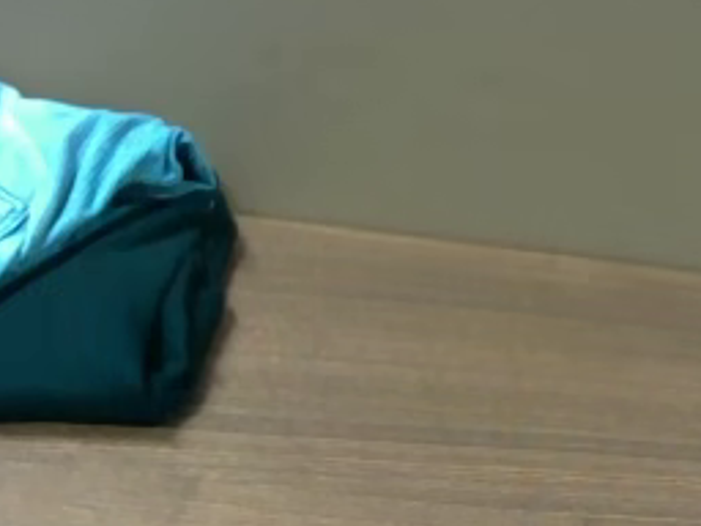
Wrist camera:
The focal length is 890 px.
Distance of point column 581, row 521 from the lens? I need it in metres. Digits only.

0.363

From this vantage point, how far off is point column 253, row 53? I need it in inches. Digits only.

22.9

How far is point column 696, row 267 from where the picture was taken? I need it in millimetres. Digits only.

610

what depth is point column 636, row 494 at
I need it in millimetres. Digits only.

382

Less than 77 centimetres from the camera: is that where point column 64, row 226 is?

Yep

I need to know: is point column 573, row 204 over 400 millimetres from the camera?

Yep

